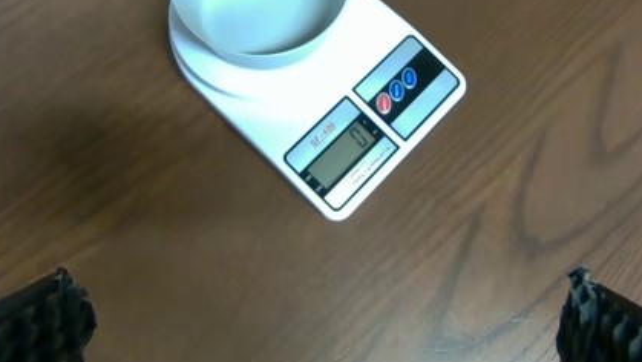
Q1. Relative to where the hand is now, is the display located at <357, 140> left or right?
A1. Right.

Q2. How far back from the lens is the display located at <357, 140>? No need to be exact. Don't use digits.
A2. Fourteen inches.

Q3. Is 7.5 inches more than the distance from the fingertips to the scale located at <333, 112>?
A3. No.

